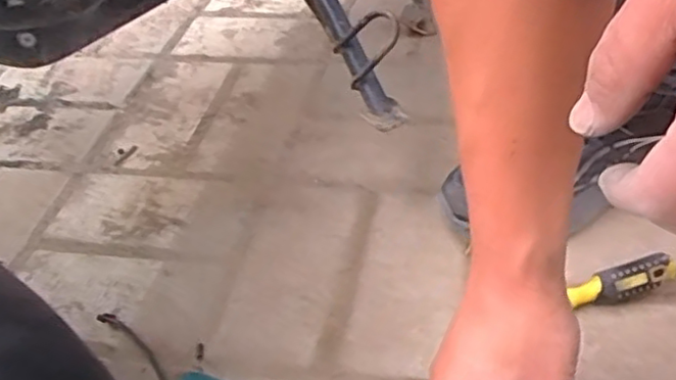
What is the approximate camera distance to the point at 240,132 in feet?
2.26

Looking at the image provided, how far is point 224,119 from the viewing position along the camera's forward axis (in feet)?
2.32

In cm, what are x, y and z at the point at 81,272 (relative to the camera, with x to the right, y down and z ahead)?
(-21.5, 7.0, 58.3)

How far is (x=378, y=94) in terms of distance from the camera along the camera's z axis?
0.57 m

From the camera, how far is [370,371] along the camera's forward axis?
1.553ft

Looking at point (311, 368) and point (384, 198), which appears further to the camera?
point (384, 198)

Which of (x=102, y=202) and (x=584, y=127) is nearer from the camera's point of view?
(x=584, y=127)

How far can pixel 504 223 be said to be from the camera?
288mm

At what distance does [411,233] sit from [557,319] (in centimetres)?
26.3

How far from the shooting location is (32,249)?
2.005 ft

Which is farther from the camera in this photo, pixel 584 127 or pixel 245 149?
pixel 245 149

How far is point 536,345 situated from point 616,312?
0.22 m

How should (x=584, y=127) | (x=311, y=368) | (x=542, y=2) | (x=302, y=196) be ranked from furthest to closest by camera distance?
(x=302, y=196)
(x=311, y=368)
(x=542, y=2)
(x=584, y=127)

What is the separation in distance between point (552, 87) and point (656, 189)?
80 millimetres

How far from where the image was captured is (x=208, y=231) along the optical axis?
23.45 inches

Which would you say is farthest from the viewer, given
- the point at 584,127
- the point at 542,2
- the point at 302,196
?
the point at 302,196

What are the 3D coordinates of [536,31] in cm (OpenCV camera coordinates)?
(7.7, -6.1, 25.5)

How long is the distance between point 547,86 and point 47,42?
38.4 centimetres

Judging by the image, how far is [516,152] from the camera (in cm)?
27.6

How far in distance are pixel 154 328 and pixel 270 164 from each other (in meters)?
0.20

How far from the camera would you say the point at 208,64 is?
2.609 ft

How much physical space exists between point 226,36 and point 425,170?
351mm

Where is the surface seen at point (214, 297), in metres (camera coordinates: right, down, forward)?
(-0.097, 0.086, 0.541)
